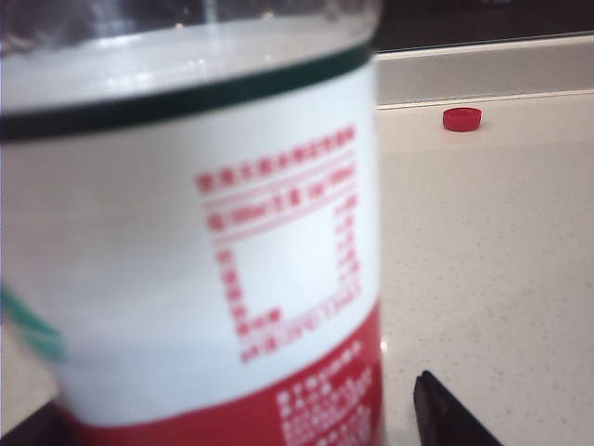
Operator: How much jaw opening does the red cap at 461,118 require in meters? No need to be exact. Answer in JSON.
Robot: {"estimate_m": 0.03}
Operator: What's the depth of the red cap at 461,118 in this frame in meters? No need to be exact. Answer in JSON.
Robot: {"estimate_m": 0.39}
